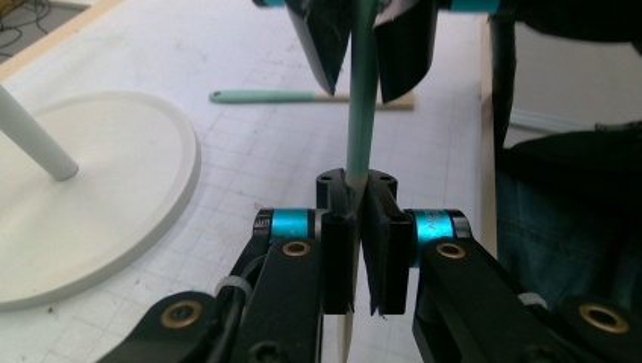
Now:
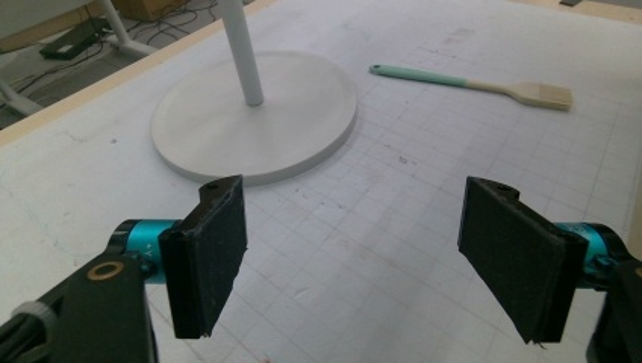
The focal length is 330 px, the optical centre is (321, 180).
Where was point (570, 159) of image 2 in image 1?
[421, 163]
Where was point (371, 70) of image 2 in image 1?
[212, 99]
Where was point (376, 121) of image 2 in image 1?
[223, 164]
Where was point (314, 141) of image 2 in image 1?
[148, 211]
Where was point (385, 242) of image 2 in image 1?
hidden
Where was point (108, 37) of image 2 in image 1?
out of view
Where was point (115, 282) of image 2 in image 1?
on the gripper
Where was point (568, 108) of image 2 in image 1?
[413, 106]
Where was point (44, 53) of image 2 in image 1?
out of view
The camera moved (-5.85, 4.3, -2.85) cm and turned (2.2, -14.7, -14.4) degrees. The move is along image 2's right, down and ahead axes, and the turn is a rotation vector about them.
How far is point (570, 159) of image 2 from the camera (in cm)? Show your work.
In image 1: (421, 163)
Lens distortion: small
Without the rotation = (421, 163) rotated by (-2.2, 14.7, 14.4) degrees = (522, 214)
Shift in y = 214 - 159 = 55 px
Pixels from centre = 214 - 180 = 34 px
Depth = (focal length · move down - pixels from centre · move ahead) / shift = (330 · 4.3 - 34 · (-2.85)) / 55 = (1419 - (-96.9)) / 55 = 1515.9 / 55 = 27.6 cm
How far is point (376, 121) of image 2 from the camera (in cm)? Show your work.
In image 1: (223, 164)
Lens distortion: small
Without the rotation = (223, 164) rotated by (-2.2, 14.7, 14.4) degrees = (315, 164)
Shift in x = 315 - 376 = -61 px
Pixels from centre = 315 - 321 = -6 px
Depth = (focal length · move right - pixels from centre · move ahead) / shift = (330 · (-5.85) - (-6) · (-2.85)) / (-61) = (-1930.5 - 17.1) / (-61) = -1947.6 / (-61) = 31.9 cm
